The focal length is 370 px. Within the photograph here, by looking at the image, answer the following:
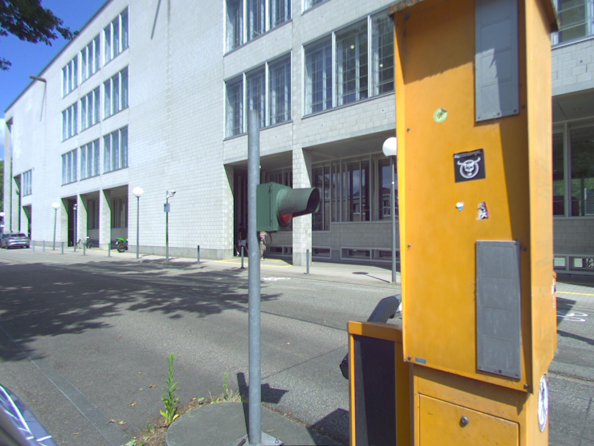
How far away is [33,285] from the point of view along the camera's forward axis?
1003 centimetres

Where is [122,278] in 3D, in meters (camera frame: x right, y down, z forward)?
(-5.13, 1.60, 11.08)

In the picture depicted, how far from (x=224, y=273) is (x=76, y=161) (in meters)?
29.6

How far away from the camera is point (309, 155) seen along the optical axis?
610 inches

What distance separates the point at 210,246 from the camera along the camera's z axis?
19.4 metres

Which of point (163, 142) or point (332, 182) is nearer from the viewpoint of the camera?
point (332, 182)

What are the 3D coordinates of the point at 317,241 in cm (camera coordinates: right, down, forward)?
(100, 84, 1779)

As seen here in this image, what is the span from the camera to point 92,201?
39766 mm

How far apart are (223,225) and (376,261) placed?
7859 mm

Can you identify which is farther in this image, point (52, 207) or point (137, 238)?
point (52, 207)

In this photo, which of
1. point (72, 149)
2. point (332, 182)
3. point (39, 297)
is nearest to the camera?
point (39, 297)

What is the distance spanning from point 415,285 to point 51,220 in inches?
1623

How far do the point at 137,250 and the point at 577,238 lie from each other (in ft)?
79.2

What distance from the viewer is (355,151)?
1613cm

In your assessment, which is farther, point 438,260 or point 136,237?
point 136,237

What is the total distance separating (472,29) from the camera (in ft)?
3.31

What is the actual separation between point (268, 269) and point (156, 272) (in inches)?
158

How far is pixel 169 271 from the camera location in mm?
13680

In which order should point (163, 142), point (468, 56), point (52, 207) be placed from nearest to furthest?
point (468, 56) < point (163, 142) < point (52, 207)

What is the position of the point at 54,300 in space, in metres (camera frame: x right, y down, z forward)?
(-4.93, 1.53, 7.68)

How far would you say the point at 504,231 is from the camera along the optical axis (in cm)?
1224

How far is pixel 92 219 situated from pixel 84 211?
6430 mm

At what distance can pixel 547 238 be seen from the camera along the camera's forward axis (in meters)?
11.4
